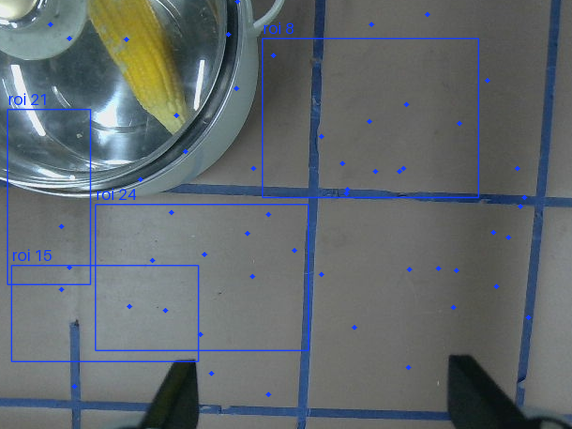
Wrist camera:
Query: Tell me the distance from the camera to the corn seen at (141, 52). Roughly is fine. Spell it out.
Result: Thirty-four centimetres
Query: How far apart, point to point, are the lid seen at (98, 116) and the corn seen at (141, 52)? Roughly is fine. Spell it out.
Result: Nine centimetres
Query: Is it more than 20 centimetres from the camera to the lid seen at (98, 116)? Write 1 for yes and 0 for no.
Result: 1
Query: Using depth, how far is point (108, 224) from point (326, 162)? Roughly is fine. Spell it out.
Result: Twenty-three centimetres
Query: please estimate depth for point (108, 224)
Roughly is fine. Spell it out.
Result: Forty-five centimetres
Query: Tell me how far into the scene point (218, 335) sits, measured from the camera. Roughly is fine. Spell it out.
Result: Forty-six centimetres
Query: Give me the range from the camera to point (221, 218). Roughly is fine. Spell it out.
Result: Forty-five centimetres
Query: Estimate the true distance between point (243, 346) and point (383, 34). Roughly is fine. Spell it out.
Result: Thirty-five centimetres
